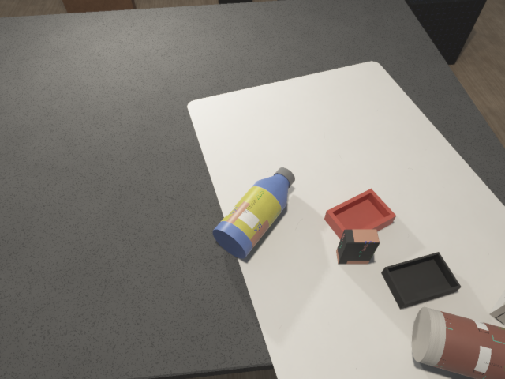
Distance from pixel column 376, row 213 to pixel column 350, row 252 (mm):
98
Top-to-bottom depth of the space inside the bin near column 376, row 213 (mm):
16
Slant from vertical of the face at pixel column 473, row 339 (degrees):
86
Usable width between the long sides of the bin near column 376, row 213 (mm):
42
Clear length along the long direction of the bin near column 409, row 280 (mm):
72
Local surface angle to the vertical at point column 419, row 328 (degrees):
0
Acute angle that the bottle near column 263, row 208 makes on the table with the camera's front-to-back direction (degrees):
36
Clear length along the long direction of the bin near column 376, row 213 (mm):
68
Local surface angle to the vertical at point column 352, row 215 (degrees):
90
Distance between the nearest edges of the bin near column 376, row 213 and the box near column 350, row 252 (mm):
4
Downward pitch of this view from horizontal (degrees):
54
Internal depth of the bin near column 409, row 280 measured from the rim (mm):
15
